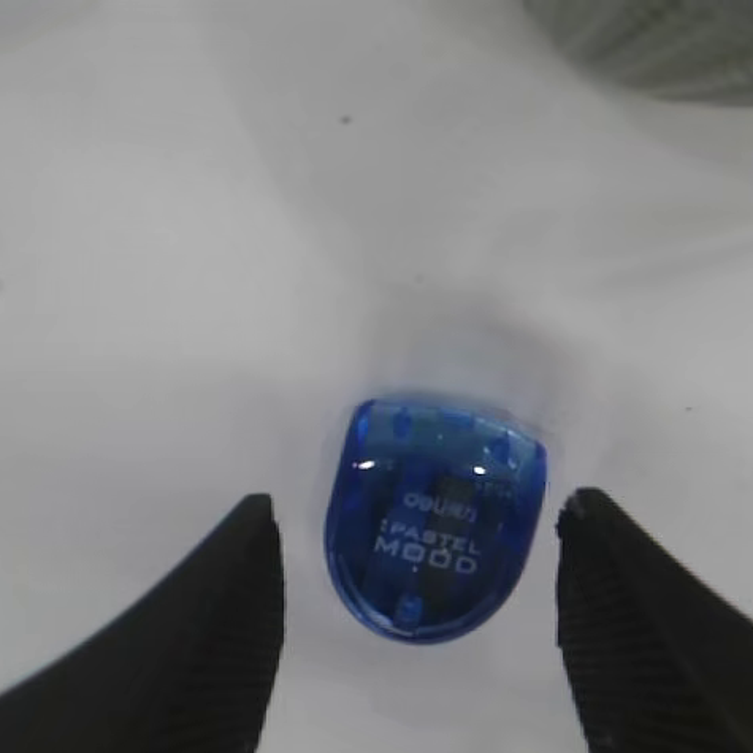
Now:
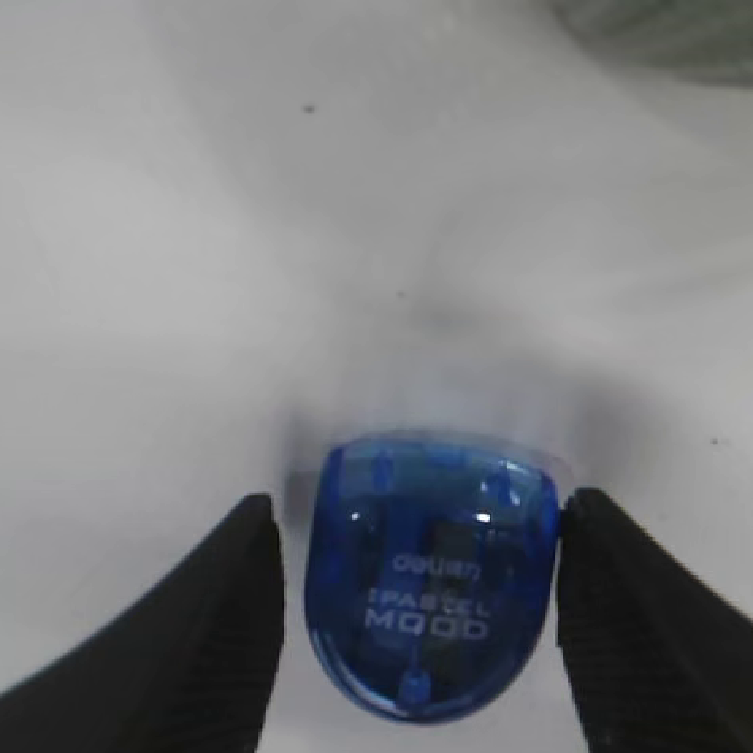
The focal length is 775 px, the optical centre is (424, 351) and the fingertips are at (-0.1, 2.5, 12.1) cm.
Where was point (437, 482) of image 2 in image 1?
[447, 441]
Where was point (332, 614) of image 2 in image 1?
[346, 539]
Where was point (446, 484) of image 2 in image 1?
[454, 444]
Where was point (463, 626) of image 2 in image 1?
[456, 561]
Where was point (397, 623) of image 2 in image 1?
[401, 551]
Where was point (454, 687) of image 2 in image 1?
[444, 613]
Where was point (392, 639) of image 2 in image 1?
[395, 565]
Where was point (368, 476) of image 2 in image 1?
[390, 428]
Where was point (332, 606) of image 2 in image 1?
[347, 532]
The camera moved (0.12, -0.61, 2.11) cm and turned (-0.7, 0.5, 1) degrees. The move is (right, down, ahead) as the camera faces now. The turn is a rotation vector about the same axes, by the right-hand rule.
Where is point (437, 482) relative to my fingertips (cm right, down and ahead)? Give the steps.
Match in image 1: (447, 441)
Lens distortion: small
Corrected for the turn = (447, 441) rotated by (0.7, -0.5, -1) degrees = (442, 431)
Disparity in y = 431 - 482 = -51 px
Pixels from centre = 431 - 351 = 80 px
Depth = (focal length * move down - pixels from centre * move ahead) / disparity = (775 * (-0.61) - 80 * 2.11) / (-51) = (-472.75 - 168.8) / (-51) = -641.55 / (-51) = 12.6 cm
Right of the camera = (x - centre x) * depth / focal length = (437 - 424) * 12.6 / 775 = 0.2 cm
Down from the camera = (y - centre y) * depth / focal length = (482 - 351) * 12.6 / 775 = 2.1 cm
From the fingertips = (right, down, depth) - fingertips = (0.2, 2.1, 12.6) - (-0.1, 2.5, 12.1) = (0.3, -0.4, 0.5) cm
Between the fingers? maybe
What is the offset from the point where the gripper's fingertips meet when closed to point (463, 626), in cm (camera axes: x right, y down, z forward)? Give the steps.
Match in image 1: (456, 561)
Lens distortion: small
Corrected for the turn = (456, 561) rotated by (0.7, -0.5, -1) degrees = (453, 550)
Disparity in y = 550 - 626 = -76 px
Pixels from centre = 550 - 351 = 199 px
Depth = (focal length * move down - pixels from centre * move ahead) / disparity = (775 * (-0.61) - 199 * 2.11) / (-76) = (-472.75 - 419.89) / (-76) = -892.64 / (-76) = 11.7 cm
Right of the camera = (x - centre x) * depth / focal length = (463 - 424) * 11.7 / 775 = 0.6 cm
Down from the camera = (y - centre y) * depth / focal length = (626 - 351) * 11.7 / 775 = 4.2 cm
From the fingertips = (right, down, depth) - fingertips = (0.6, 4.2, 11.7) - (-0.1, 2.5, 12.1) = (0.7, 1.7, -0.4) cm
Between the fingers? maybe
